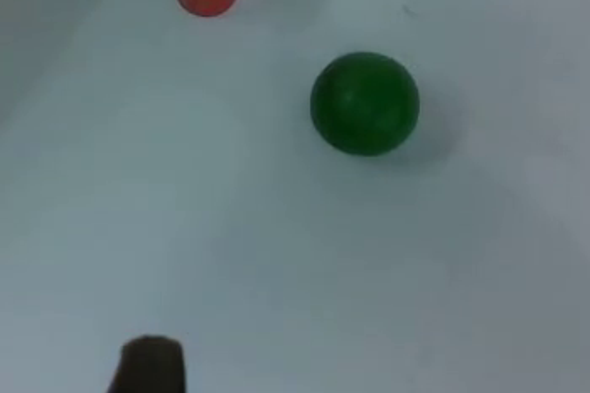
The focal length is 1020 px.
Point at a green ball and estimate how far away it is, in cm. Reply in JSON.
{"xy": [363, 102], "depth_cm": 41.9}
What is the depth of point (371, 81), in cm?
42.0
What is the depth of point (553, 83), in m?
0.458
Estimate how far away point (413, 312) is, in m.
0.429
